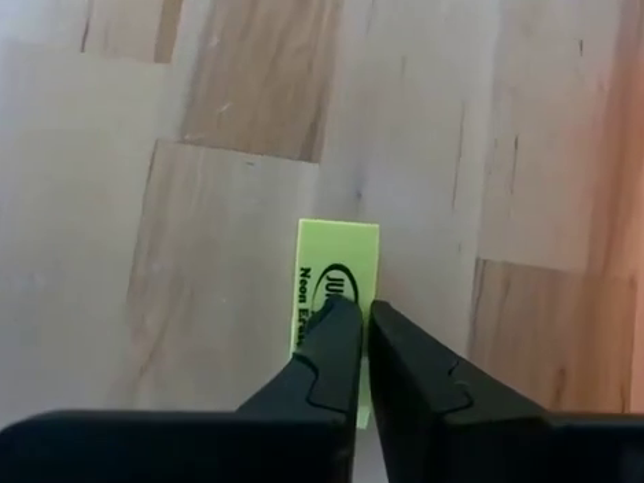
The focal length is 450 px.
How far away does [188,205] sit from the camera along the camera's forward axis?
10.9 centimetres

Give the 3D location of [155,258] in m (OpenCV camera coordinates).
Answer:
(-0.040, 0.004, 0.107)

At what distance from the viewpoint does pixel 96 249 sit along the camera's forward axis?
0.348 ft

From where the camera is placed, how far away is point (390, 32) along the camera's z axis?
11.6 centimetres

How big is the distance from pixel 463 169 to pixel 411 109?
21 millimetres

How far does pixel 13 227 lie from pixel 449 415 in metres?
0.104

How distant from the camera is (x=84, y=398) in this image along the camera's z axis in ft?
0.337

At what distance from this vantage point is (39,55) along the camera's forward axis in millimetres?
108

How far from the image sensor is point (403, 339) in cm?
8.2

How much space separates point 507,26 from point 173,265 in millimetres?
107

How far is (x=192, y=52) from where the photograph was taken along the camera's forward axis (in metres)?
0.112

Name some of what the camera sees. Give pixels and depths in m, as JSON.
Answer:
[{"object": "small yellow-green eraser", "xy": [334, 290], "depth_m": 0.099}]

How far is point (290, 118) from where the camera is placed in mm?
113

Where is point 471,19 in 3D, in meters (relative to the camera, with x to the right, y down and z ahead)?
(0.040, -0.059, 0.118)
